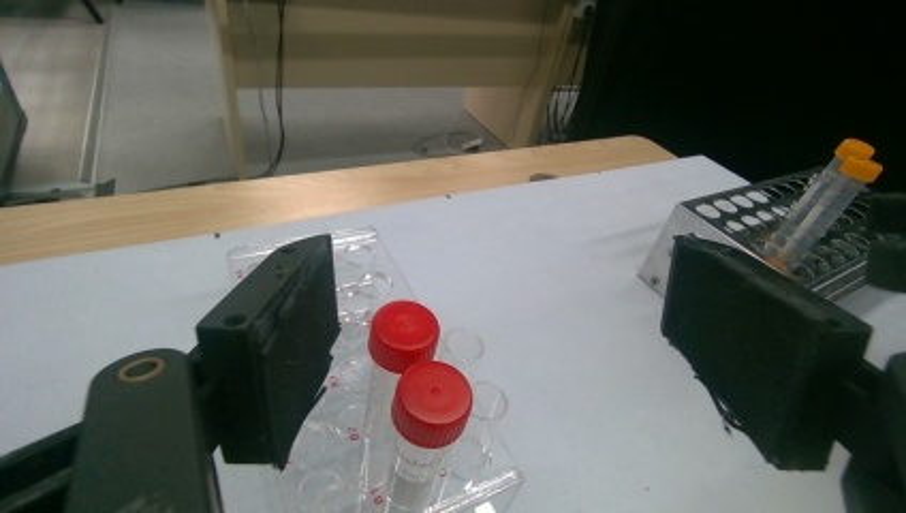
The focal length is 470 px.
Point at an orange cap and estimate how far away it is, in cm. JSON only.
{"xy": [860, 167], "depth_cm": 31.4}
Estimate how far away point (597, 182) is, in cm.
51.1
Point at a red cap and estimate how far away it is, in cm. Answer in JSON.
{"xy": [432, 400], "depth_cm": 12.1}
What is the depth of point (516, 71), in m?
1.725
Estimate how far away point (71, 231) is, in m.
0.350
